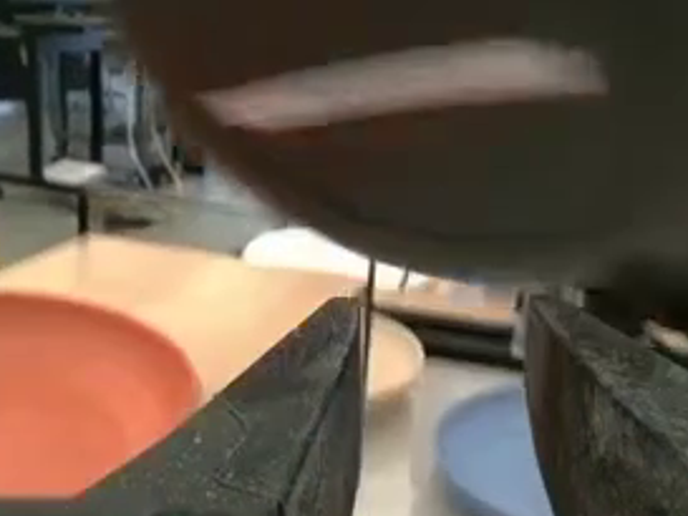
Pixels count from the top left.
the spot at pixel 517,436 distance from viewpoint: 592 millimetres
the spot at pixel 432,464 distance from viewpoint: 570 millimetres
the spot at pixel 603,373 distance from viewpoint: 81 millimetres
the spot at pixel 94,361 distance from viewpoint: 307 millimetres
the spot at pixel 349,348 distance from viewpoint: 90 millimetres
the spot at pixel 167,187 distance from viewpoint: 4205 millimetres
